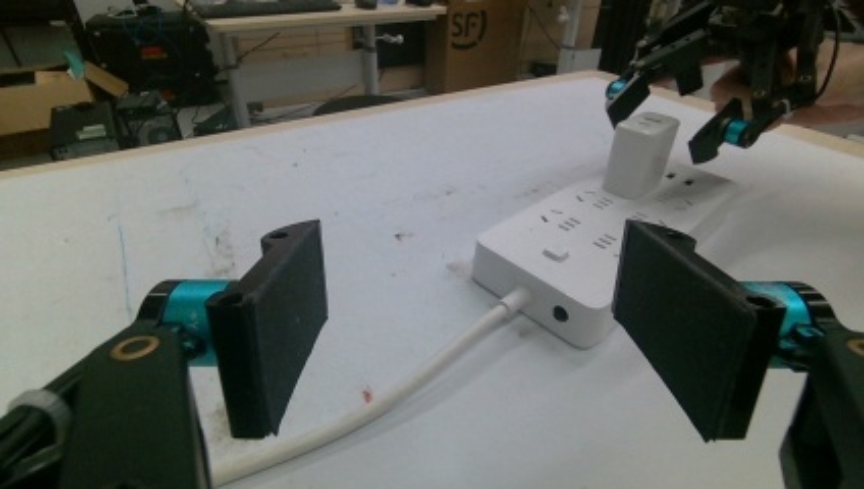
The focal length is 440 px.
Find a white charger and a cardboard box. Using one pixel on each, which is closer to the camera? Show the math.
White charger: at (642, 139), depth ~ 29.0 cm
Cardboard box: at (475, 35), depth ~ 257.5 cm
Compare the depths: 29.0 < 257.5
Answer: white charger
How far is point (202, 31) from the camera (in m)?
2.361
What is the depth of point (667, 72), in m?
0.320
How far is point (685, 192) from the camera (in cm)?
32.3
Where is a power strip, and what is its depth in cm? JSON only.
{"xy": [547, 251], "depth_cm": 25.6}
